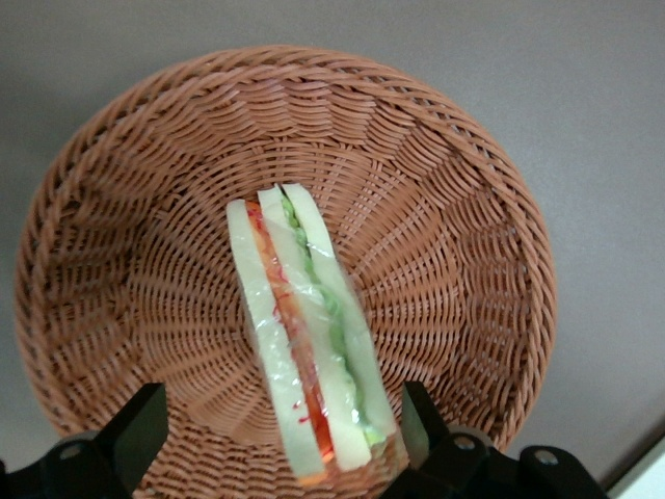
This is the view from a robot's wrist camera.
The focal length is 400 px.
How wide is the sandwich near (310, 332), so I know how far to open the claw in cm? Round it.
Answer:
5 cm
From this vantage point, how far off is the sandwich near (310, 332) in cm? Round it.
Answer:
17 cm
